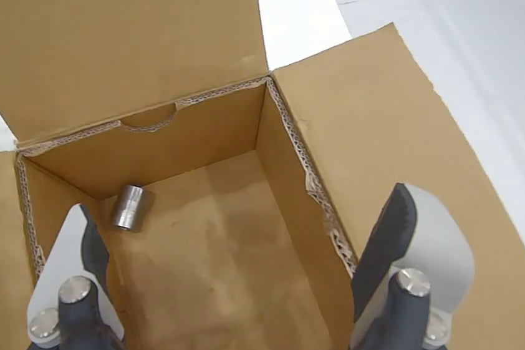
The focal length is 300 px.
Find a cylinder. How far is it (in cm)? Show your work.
Position in the image: (129, 209)
Endpoints: (122, 230), (138, 186)
Size in pixels = √((138 − 122)² + (230 − 186)²) = 47 px
Actual size ≈ 5.4 cm
Distance = focal length × actual size / size in pixels = 300 × 5.4 / 47 = 34.5 cm
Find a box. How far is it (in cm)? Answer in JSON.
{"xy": [96, 21], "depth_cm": 21.7}
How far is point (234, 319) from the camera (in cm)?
35.4
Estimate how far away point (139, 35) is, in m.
0.229
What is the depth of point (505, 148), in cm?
120.5
